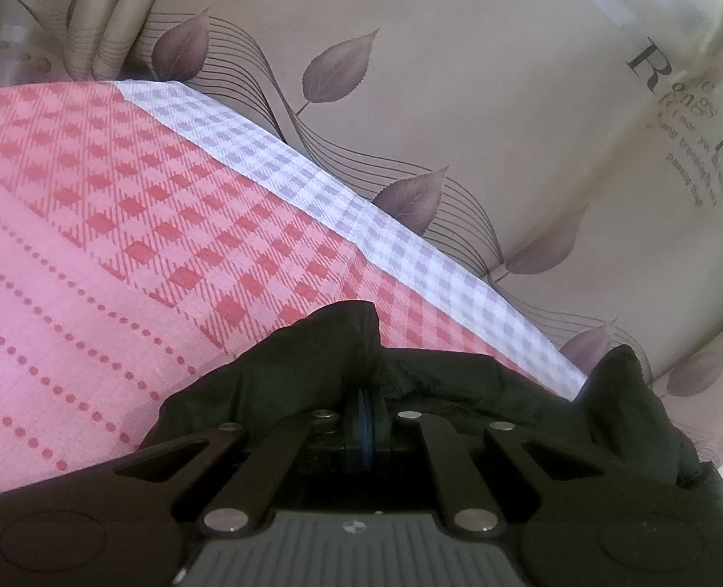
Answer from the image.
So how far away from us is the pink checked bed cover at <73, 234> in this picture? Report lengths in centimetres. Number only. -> 15.1
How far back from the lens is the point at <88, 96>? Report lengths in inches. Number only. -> 9.4
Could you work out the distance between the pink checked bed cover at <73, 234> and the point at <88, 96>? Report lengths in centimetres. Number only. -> 16.5
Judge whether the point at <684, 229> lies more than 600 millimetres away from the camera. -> No.
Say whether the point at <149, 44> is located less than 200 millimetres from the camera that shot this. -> No.
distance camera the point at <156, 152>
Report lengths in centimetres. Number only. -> 24.0
